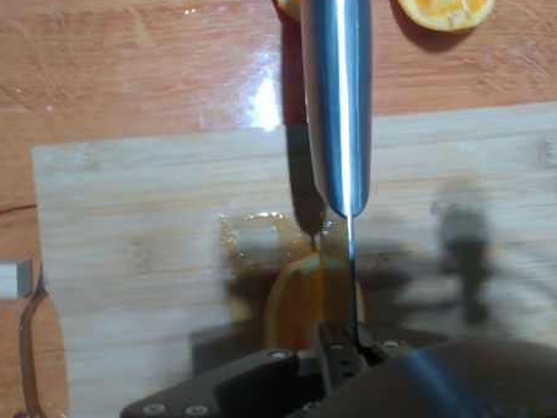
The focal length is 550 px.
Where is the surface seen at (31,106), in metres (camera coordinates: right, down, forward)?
(-0.139, -0.058, 0.308)

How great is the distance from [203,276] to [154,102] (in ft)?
0.33

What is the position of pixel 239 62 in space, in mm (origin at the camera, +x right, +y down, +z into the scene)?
(-22, -83, 312)

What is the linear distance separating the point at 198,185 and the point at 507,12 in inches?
7.70

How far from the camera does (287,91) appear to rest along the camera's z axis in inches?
12.34

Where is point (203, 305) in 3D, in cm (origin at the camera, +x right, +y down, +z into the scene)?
(-4.1, 5.2, 30.0)

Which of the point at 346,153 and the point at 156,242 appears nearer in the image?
the point at 346,153

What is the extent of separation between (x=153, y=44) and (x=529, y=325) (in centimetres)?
25.7

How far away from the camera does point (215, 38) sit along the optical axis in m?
0.31

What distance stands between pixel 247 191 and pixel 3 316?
158 mm

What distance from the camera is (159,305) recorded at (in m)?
0.30

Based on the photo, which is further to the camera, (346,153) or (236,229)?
(236,229)

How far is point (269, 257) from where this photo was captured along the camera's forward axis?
30.1 cm

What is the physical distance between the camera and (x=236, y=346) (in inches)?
11.90

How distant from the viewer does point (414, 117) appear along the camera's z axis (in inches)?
11.87

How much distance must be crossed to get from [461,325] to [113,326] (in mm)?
188

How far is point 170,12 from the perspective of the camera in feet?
1.01

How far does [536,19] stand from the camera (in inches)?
12.50

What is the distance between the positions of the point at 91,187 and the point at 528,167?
23.4cm

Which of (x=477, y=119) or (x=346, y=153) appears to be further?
(x=477, y=119)

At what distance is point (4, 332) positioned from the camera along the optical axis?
12.26 inches
